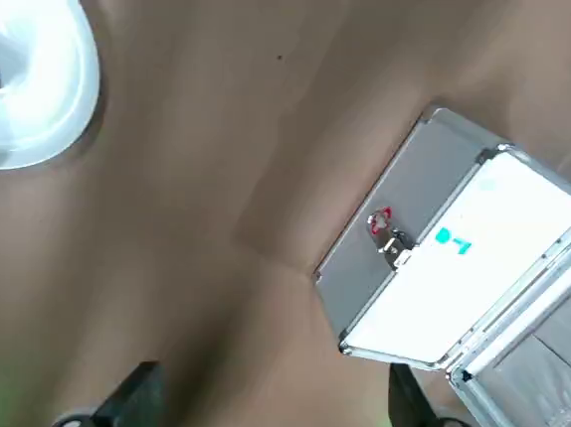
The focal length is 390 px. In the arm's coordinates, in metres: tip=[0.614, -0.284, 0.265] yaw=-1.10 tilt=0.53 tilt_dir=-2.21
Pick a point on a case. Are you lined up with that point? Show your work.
Case: pixel (470, 268)
Where the gripper would land: (223, 146)
Offset right in the image ≈ 0.220 m
Offset up in the image ≈ -0.108 m
Image right, in the arm's axes = (cos(yaw), sin(yaw)) = (cos(-1.10), sin(-1.10)) = (0.454, -0.891)
Image up, in the arm's axes = (-sin(yaw), cos(yaw)) = (0.891, 0.454)
Move = offset right · image right + offset up · image up = 0.220 · (0.454, -0.891) + (-0.108) · (0.891, 0.454) = (0.004, -0.245) m
Goal = tip + move = (0.614, -0.284) + (0.004, -0.245) = (0.618, -0.529) m
Distance to move = √(0.004² + (-0.245)²) = 0.245 m
Lined up (within 0.02 m)? 0.245 ≥ 0.02, so no
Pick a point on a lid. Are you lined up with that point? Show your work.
Lid: pixel (516, 213)
Where the gripper would land: (223, 146)
Offset right in the image ≈ 0.253 m
Offset up in the image ≈ -0.049 m
Image right, in the arm's axes = (cos(yaw), sin(yaw)) = (cos(-1.10), sin(-1.10)) = (0.454, -0.891)
Image up, in the arm's axes = (-sin(yaw), cos(yaw)) = (0.891, 0.454)
Move = offset right · image right + offset up · image up = 0.253 · (0.454, -0.891) + (-0.049) · (0.891, 0.454) = (0.071, -0.248) m
Goal = tip + move = (0.614, -0.284) + (0.071, -0.248) = (0.685, -0.532) m
Distance to move = √(0.071² + (-0.248)²) = 0.258 m
Lined up (within 0.02 m)? 0.258 ≥ 0.02, so no
